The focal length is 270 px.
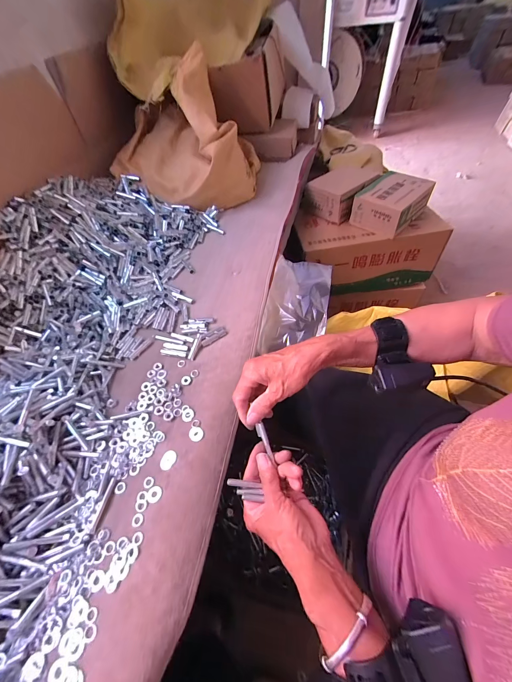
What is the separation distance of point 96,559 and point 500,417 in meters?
0.438

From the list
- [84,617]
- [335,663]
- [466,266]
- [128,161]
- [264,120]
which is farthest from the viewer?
[466,266]

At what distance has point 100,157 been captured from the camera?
0.671 metres

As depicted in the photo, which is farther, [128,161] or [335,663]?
[128,161]

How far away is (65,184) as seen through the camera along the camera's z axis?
557mm

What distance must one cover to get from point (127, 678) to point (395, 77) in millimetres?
2467

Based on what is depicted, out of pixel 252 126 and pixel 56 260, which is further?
pixel 252 126

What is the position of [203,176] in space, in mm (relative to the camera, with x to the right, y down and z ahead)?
(-112, -353, 586)

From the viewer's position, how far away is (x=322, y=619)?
0.235 metres

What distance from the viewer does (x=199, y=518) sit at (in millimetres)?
309

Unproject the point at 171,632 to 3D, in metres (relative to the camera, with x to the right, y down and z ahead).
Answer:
(-0.081, 0.281, 0.263)

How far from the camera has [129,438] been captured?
1.206 feet

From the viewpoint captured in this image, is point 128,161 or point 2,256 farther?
point 128,161

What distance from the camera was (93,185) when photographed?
0.590m

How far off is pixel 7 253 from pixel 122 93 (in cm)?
43.8

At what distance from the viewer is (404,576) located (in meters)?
0.269

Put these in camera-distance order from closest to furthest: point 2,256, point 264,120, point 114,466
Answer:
point 114,466, point 2,256, point 264,120

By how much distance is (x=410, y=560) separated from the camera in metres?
0.273

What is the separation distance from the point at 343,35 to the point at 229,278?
176.8 centimetres

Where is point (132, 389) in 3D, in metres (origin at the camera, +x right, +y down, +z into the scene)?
(-0.186, 0.073, 0.411)

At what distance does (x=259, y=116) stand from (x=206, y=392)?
738 millimetres

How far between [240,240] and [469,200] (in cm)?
131.2

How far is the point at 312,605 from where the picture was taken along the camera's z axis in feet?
0.794
